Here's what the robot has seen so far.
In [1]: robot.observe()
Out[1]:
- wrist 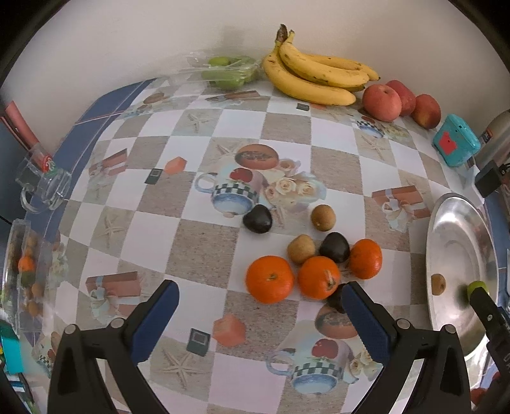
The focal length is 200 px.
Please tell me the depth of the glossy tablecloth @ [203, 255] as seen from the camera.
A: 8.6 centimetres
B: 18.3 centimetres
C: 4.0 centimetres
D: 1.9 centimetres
B
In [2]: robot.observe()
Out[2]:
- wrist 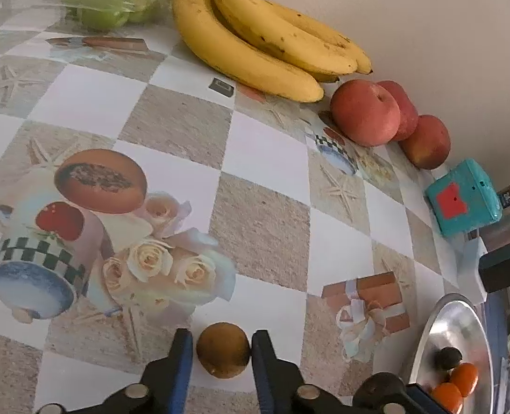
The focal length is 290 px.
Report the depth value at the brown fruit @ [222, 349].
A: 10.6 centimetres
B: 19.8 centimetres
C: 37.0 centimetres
A
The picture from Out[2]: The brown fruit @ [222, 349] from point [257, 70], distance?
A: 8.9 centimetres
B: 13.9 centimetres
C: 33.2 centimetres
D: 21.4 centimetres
D
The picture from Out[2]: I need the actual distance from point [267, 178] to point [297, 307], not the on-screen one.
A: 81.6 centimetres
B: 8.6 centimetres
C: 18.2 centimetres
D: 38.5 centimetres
B
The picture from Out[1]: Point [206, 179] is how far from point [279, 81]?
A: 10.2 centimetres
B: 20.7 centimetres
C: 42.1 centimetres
B
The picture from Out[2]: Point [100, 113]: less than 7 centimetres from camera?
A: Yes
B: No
B
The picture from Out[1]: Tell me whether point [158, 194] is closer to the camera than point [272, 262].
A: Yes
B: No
B
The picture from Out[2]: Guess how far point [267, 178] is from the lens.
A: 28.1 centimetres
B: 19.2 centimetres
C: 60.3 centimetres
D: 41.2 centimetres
B
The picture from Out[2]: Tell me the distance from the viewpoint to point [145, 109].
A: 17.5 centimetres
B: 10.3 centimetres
A
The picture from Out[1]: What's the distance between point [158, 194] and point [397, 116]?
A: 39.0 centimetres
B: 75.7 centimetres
A
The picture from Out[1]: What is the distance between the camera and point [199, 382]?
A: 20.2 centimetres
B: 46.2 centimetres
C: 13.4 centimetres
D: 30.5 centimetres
C
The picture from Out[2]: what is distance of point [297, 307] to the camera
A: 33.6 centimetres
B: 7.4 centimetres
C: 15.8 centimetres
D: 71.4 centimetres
C
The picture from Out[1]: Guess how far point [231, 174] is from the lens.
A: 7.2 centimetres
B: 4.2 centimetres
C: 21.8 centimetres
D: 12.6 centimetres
C
